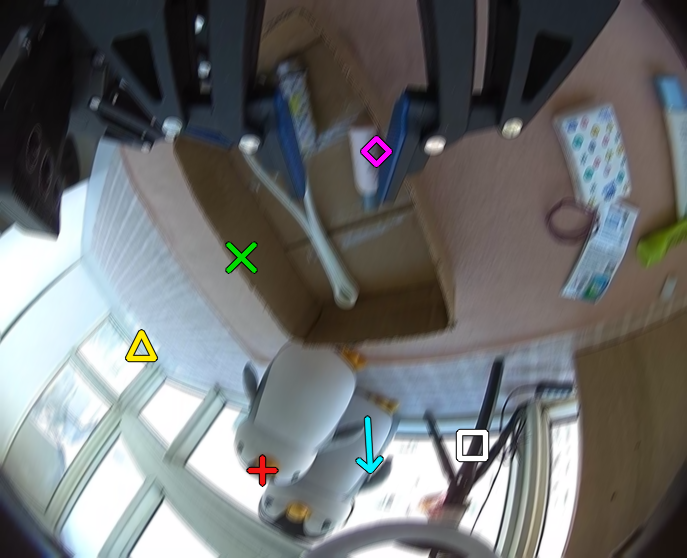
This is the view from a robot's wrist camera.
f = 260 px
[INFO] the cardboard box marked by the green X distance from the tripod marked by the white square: 35 centimeters
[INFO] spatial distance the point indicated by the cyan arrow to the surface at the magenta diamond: 44 centimeters
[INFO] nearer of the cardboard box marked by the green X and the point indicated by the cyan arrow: the cardboard box marked by the green X
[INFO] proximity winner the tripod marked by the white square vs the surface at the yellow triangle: the tripod marked by the white square
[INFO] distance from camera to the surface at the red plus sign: 23 centimeters
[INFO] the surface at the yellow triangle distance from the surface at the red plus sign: 136 centimeters
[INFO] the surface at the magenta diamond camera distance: 18 centimeters
